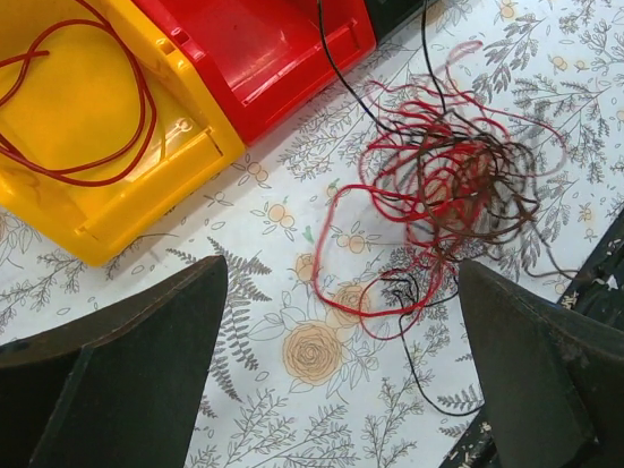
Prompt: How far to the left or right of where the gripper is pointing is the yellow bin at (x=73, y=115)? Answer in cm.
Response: 19.2 cm to the left

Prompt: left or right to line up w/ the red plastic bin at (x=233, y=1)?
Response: left

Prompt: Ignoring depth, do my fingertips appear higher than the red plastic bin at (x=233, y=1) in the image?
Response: no

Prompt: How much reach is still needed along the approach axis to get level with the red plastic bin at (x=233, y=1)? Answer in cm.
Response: 26.7 cm

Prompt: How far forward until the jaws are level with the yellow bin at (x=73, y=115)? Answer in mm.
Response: 170 mm

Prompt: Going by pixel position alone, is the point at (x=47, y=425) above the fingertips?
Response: no

